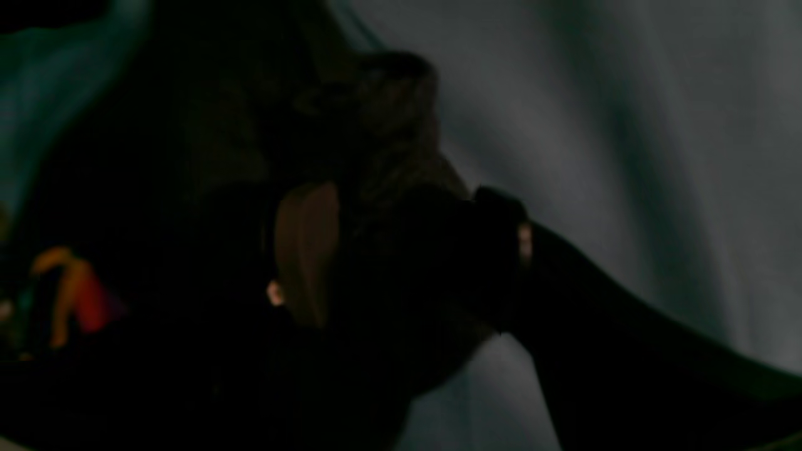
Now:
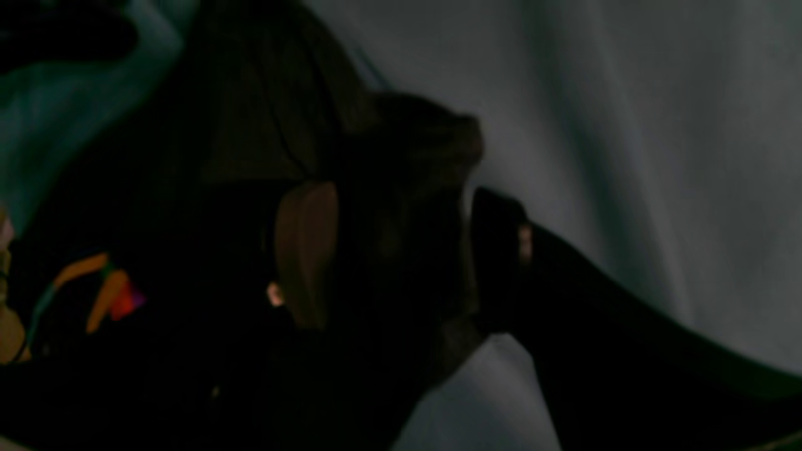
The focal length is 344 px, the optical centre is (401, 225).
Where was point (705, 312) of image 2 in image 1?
[757, 304]
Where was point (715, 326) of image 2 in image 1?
[769, 320]
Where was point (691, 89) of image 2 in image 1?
[739, 44]
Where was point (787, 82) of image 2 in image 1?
out of view
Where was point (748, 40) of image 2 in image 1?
out of view
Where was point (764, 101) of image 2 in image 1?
out of view
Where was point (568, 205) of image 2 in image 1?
[594, 183]
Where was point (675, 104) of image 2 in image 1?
[721, 62]
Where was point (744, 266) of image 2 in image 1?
out of view
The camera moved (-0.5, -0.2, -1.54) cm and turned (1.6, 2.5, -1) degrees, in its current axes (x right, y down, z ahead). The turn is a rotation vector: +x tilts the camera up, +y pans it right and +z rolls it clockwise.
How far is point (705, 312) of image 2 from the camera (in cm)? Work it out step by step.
Match in image 1: (757, 304)
Lens distortion: small
Without the rotation = (757, 304) rotated by (-1.6, -2.5, 1) degrees = (728, 316)
Parallax in x = 728 - 705 = 23 px
Pixels from centre = 728 - 401 = 327 px
Depth = (focal length · move right - pixels from centre · move ahead) / parallax = (344 · (-0.5) - 327 · (-1.54)) / 23 = (-172 - (-503.58)) / 23 = 331.58 / 23 = 14.4 cm
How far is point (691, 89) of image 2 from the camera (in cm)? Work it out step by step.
Match in image 1: (739, 44)
Lens distortion: small
Without the rotation = (739, 44) rotated by (-1.6, -2.5, 1) degrees = (709, 68)
Parallax in y = 68 - 89 = -21 px
Pixels from centre = 68 - 225 = -157 px
Depth = (focal length · move down - pixels from centre · move ahead) / parallax = (344 · (-0.2) - (-157) · (-1.54)) / (-21) = (-68.8 - 241.78) / (-21) = -310.58 / (-21) = 14.8 cm
